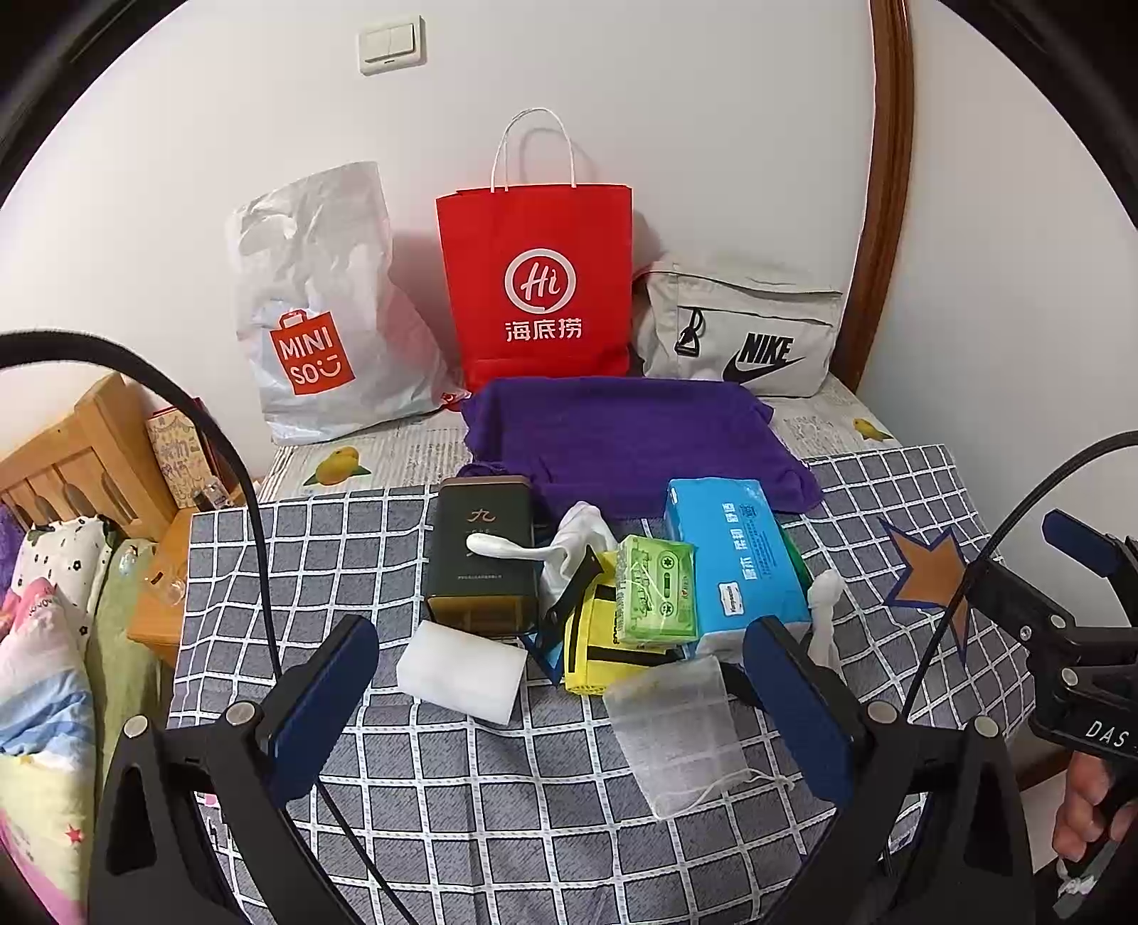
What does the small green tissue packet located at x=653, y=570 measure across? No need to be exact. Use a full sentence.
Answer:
Side to side, the width of the small green tissue packet located at x=653, y=570 is about 2 inches.
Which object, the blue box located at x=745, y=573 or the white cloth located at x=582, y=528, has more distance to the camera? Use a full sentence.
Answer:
In terms of distance to the camera, between the blue box located at x=745, y=573 and the white cloth located at x=582, y=528 the larger belongs to the white cloth.
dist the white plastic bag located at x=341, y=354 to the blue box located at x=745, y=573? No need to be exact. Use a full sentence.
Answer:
The 3D distance between the white plastic bag located at x=341, y=354 and the blue box located at x=745, y=573 comes to 18 inches.
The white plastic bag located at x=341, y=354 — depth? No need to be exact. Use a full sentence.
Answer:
Along the camera's viewing axis, the white plastic bag located at x=341, y=354 is 17 inches out.
